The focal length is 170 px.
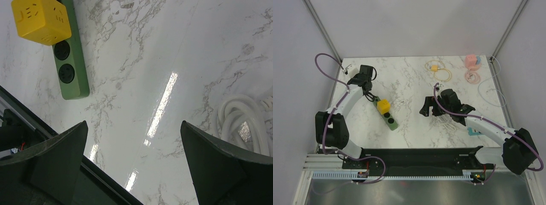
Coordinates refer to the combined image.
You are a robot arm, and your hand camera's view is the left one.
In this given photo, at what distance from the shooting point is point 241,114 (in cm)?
19.0

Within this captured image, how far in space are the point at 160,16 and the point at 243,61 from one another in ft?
0.43

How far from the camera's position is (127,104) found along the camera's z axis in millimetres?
289

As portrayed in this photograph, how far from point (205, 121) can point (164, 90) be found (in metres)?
0.07

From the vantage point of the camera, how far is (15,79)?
472mm

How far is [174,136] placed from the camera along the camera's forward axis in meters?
0.25

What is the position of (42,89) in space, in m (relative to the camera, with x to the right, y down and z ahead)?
(-0.231, -0.033, 0.410)

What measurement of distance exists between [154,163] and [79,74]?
208 millimetres

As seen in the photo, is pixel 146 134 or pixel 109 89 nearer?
pixel 146 134

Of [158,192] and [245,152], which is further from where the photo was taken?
[158,192]

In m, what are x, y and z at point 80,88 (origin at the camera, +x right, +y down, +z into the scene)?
(-0.102, -0.026, 0.306)

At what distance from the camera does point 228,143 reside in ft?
0.31

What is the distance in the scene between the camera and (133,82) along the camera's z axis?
0.28 m

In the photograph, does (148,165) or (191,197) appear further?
(148,165)

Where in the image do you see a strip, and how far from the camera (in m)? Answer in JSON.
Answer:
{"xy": [78, 70], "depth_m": 0.310}

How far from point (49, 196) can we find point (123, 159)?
0.734 feet

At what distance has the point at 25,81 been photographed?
447mm

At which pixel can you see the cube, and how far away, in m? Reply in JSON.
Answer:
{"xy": [40, 21], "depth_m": 0.260}

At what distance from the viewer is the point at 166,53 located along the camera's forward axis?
250 mm

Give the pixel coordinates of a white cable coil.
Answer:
(245,124)
